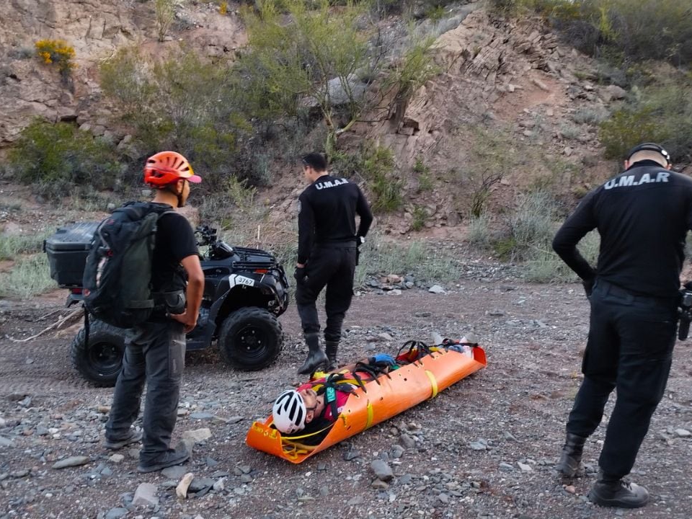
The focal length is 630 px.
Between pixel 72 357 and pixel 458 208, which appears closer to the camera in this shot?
pixel 72 357

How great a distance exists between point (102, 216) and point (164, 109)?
124 inches

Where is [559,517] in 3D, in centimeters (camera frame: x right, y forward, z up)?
(103, 306, -124)

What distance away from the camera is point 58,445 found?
377 cm

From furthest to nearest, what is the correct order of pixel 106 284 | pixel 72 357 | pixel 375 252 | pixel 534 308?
pixel 375 252, pixel 534 308, pixel 72 357, pixel 106 284

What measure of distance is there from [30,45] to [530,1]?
1314 centimetres

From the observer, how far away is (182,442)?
12.1 ft

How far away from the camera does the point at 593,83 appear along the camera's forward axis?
53.8 ft

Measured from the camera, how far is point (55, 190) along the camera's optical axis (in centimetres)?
1313

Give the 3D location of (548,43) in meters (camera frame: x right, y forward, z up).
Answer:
(5.43, 17.02, 5.79)

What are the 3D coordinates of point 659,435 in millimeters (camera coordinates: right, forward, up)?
(1941, 3955, -1091)

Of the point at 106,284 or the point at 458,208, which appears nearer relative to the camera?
the point at 106,284

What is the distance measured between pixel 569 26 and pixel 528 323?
1321 centimetres

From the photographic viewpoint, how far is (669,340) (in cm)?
292

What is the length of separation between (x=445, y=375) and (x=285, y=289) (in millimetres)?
1828

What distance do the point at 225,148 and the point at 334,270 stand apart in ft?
31.1

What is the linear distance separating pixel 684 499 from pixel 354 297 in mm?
5779

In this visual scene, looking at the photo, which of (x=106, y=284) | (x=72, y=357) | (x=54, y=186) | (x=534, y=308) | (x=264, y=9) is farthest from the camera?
(x=264, y=9)

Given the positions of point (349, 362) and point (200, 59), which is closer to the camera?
point (349, 362)

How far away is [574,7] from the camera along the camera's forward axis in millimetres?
17472

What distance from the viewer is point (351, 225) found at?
519 centimetres

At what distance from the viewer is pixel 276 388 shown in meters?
4.88

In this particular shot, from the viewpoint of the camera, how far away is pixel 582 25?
56.9ft
